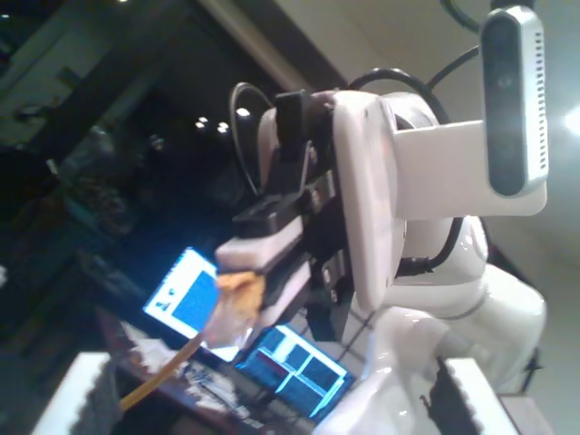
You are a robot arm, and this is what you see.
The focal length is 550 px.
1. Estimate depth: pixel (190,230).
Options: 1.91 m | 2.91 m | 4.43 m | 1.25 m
2.91 m
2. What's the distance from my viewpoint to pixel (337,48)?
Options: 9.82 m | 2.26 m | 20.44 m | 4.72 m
2.26 m
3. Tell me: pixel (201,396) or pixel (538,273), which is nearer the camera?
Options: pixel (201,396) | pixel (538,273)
pixel (201,396)
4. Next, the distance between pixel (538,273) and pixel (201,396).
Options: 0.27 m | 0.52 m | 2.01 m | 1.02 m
2.01 m
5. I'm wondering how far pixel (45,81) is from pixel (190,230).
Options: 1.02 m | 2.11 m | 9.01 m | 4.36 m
1.02 m
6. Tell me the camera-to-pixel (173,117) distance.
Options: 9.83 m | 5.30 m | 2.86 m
2.86 m
